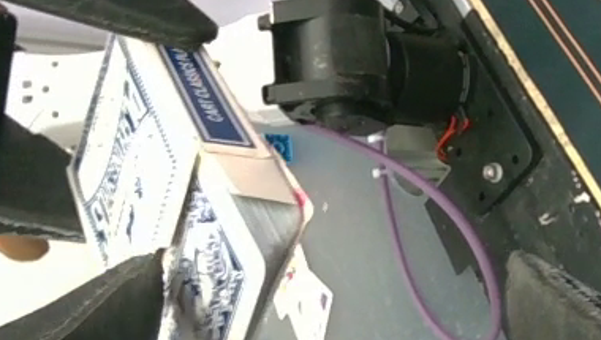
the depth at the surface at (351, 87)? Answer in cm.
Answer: 41
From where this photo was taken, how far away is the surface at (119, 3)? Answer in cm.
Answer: 17
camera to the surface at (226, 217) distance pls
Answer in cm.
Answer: 13
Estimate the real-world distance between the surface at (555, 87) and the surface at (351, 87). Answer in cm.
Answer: 13
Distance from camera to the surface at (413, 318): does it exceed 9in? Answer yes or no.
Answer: yes
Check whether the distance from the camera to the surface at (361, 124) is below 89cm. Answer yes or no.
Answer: yes
